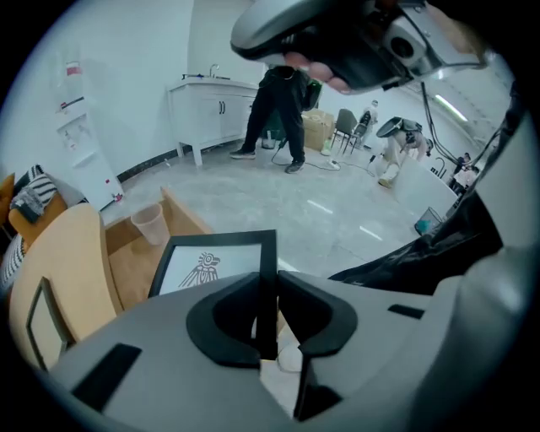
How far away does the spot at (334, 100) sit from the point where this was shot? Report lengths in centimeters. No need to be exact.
About 262 cm.
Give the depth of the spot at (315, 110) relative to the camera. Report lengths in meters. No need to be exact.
About 1.84 m.
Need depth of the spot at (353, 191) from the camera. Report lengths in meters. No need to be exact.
About 1.18 m.
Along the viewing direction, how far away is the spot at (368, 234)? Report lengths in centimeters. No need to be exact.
About 78 cm.
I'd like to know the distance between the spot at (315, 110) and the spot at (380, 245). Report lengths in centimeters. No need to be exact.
About 233 cm.
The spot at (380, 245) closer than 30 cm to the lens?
No.
